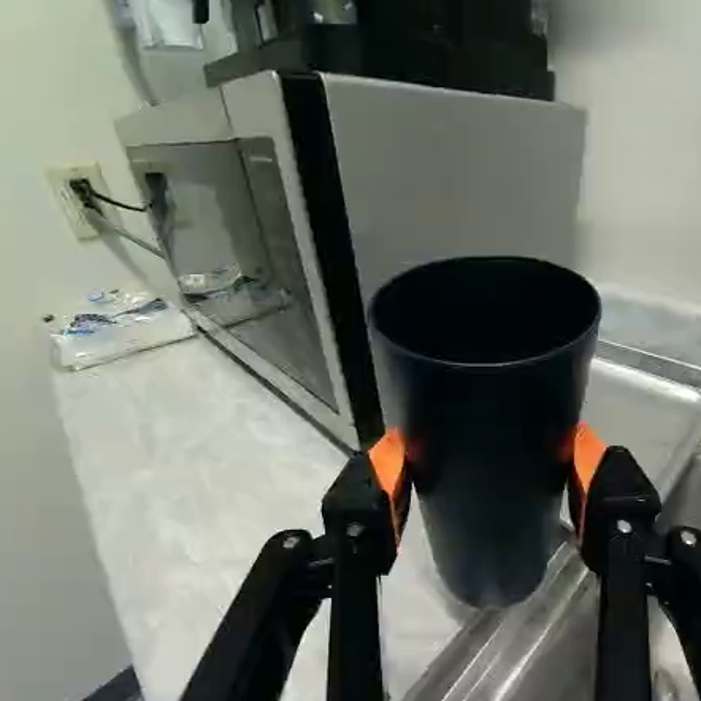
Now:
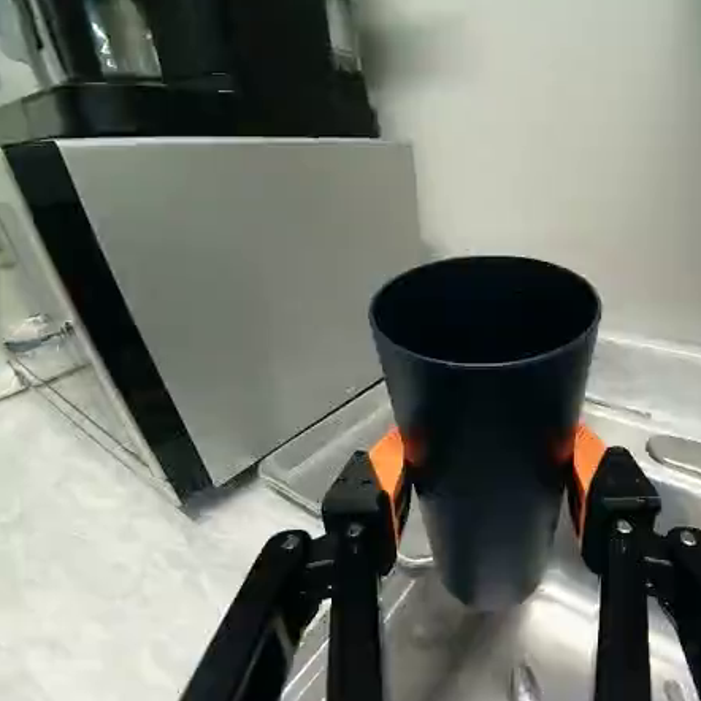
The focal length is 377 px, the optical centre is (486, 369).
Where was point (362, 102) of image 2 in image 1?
[541, 64]
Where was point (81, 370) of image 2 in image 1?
[244, 323]
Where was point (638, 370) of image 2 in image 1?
out of view
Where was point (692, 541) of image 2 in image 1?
on the gripper
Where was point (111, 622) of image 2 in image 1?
hidden
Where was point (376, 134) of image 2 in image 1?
[551, 96]
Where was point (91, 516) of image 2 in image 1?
[267, 450]
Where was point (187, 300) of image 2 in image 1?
[394, 248]
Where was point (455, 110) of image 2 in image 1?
[632, 75]
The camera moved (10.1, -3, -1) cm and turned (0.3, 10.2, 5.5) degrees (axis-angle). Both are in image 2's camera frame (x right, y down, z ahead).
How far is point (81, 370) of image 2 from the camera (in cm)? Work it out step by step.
In image 1: (244, 323)
Lens distortion: too large to triangulate
Depth: about 57.1 cm
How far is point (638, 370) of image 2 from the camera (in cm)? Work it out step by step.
In image 1: out of view, so can't triangulate
Depth: about 49.7 cm
